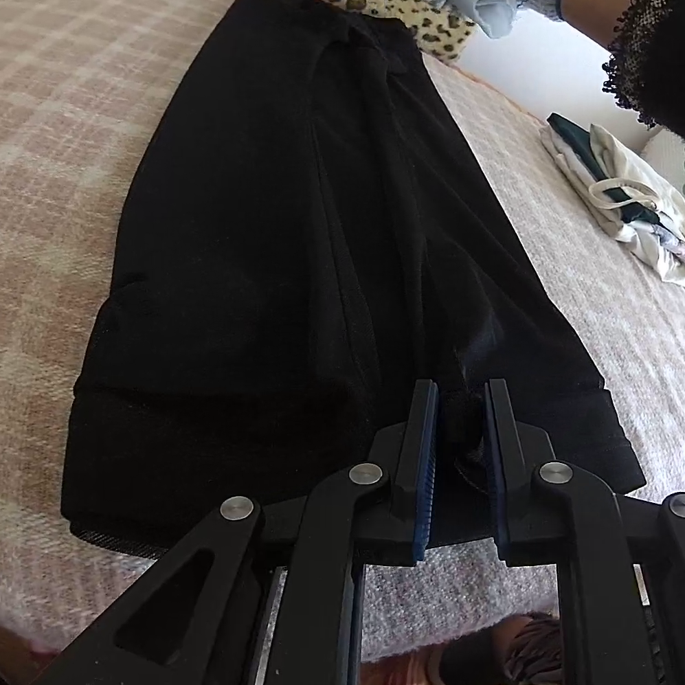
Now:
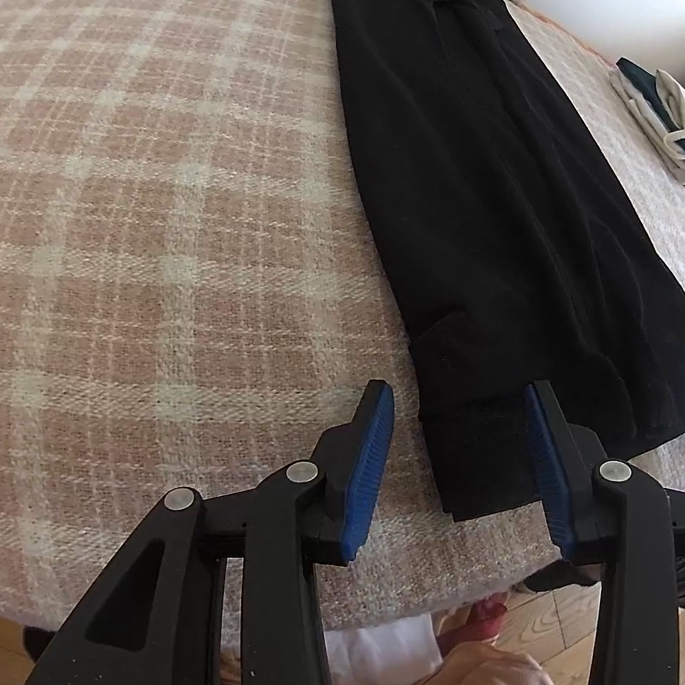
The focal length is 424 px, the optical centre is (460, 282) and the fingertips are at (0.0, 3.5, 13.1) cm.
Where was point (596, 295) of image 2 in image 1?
[415, 317]
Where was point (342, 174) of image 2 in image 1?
[131, 168]
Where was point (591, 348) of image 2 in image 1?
[342, 366]
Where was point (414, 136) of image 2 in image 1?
[225, 141]
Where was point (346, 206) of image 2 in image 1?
[120, 194]
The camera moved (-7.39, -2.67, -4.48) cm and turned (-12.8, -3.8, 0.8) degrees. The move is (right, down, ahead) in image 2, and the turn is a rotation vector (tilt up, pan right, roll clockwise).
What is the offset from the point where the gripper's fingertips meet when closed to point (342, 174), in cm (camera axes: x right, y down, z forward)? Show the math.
Same point in image 1: (131, 168)
Lens distortion: too large to triangulate
Depth: about 16.5 cm
Right of the camera: about -4.8 cm
Down from the camera: about -4.4 cm
Offset = (right, down, depth) - fingertips = (-4.8, -4.4, 16.5) - (0.0, 3.5, 13.1) = (-4.8, -7.9, 3.4) cm
Between the fingers? no
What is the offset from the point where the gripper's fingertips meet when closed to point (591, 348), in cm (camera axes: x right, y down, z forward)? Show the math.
Same point in image 1: (342, 366)
Lens distortion: small
Corrected for the turn = (342, 366) rotated by (12.8, 3.8, -0.8) degrees = (374, 271)
Shift in x = 374 - 591 = -217 px
Pixels from centre = 374 - 460 = -86 px
Depth = (focal length * move right - pixels from centre * move ahead) / shift = (424 * (-7.39) - (-86) * (-4.48)) / (-217) = (-3133.36 - 385.28) / (-217) = -3518.64 / (-217) = 16.2 cm
Right of the camera: about 5.3 cm
Down from the camera: about 2.6 cm
Offset = (right, down, depth) - fingertips = (5.3, 2.6, 16.2) - (0.0, 3.5, 13.1) = (5.3, -0.9, 3.1) cm
Between the fingers? no
